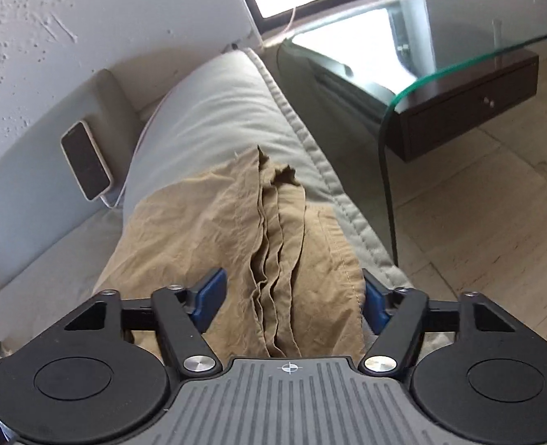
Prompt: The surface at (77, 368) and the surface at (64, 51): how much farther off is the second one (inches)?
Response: 18.2

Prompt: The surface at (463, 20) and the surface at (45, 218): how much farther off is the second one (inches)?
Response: 4.7

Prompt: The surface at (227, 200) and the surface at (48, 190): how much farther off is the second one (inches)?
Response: 13.9

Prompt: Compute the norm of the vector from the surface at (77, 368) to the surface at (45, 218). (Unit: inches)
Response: 28.8

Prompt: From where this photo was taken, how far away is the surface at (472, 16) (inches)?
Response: 18.3

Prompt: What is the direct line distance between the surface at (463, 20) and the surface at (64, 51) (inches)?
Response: 35.8

